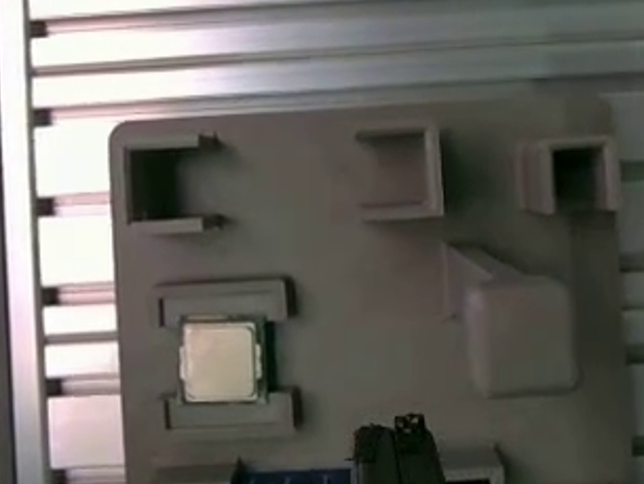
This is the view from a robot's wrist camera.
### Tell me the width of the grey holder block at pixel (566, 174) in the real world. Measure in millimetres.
43 millimetres.

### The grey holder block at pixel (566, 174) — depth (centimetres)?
35.2 centimetres.

